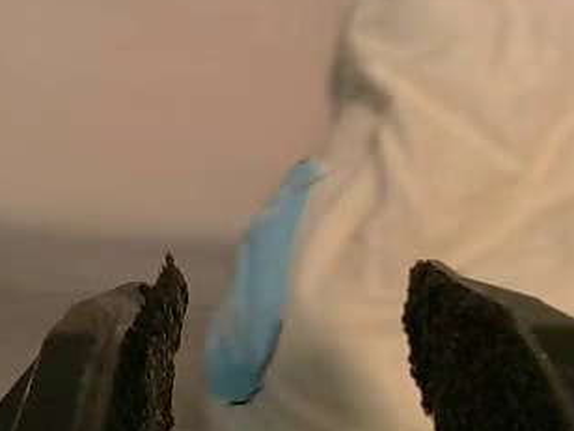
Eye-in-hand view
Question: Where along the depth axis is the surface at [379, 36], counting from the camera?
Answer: 12.8 inches.

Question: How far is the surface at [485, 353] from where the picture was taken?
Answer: 3.4 inches.

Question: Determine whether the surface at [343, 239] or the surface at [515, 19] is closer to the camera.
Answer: The surface at [343, 239].

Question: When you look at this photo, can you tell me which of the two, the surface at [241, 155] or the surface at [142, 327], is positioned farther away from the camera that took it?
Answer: The surface at [241, 155].

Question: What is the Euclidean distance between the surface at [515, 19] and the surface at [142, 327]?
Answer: 11.2 inches.

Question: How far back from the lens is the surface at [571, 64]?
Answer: 12.5 inches.

